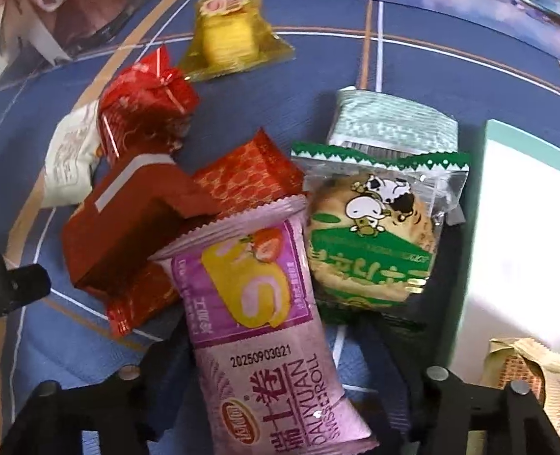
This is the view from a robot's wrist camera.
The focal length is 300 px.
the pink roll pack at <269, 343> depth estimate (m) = 0.089
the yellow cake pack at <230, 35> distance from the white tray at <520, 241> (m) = 0.202
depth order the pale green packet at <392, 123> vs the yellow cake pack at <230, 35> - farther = yellow cake pack
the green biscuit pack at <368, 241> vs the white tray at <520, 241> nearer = green biscuit pack
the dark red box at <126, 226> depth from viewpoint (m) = 0.116
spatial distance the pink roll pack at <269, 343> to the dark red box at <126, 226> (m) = 0.077
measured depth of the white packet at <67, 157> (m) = 0.164
